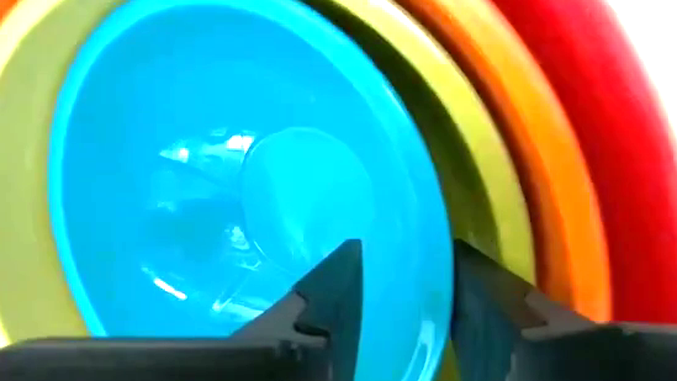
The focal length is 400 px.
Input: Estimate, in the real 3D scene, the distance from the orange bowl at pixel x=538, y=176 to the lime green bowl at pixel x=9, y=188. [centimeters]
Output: 17.3 cm
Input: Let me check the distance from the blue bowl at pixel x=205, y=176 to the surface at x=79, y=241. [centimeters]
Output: 5.0 cm
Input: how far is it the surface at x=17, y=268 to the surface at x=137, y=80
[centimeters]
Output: 8.8 cm
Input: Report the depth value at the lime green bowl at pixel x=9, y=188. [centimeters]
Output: 14.7 cm
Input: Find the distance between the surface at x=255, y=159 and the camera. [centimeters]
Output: 14.2 cm
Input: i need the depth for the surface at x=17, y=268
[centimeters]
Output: 15.2 cm
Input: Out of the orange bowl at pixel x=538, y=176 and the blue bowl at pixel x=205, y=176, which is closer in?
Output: the orange bowl
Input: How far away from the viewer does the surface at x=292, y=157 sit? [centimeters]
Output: 13.7 cm
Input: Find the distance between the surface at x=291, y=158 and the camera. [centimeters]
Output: 13.7 cm
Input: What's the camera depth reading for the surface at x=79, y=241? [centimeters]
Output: 14.5 cm
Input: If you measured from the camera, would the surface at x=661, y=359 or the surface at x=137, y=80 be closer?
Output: the surface at x=661, y=359
